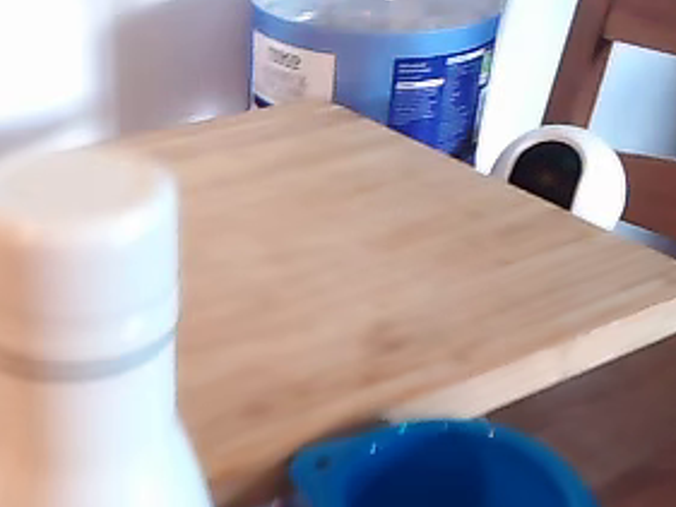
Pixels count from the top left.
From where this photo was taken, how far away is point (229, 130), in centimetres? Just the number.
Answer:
60.6
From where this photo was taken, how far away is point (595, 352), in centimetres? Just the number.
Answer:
44.3
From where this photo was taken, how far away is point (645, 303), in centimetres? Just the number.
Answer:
46.2
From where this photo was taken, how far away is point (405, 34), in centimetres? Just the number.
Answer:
62.1
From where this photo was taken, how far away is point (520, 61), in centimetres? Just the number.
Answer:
94.7
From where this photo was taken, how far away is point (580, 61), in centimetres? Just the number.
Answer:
88.6
